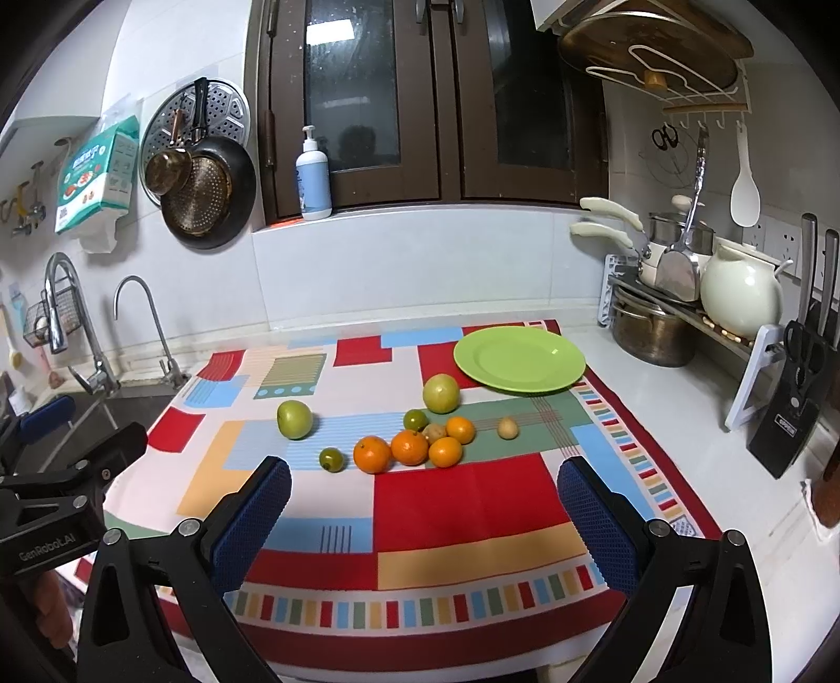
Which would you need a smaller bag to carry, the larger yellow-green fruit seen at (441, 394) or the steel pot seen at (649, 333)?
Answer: the larger yellow-green fruit
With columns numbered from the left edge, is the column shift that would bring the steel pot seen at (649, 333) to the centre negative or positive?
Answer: negative
